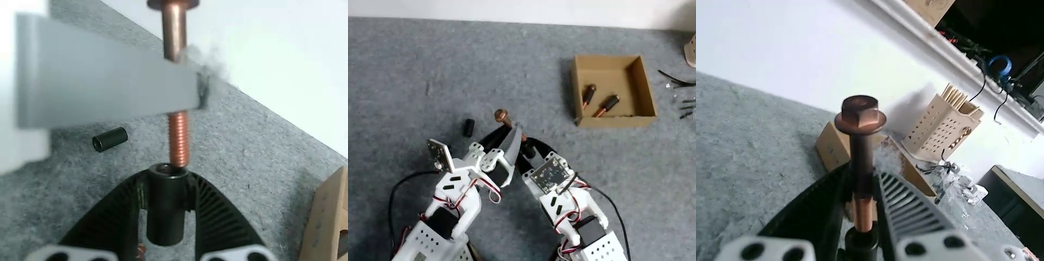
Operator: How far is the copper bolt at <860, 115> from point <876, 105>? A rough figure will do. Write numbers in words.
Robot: one centimetre
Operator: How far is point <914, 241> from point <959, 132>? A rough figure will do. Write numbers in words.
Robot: fifty-nine centimetres
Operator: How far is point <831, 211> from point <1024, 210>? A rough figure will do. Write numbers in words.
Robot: one hundred forty-four centimetres
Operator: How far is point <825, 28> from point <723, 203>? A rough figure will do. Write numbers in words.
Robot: thirty-three centimetres
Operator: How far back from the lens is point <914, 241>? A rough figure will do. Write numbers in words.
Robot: eight centimetres
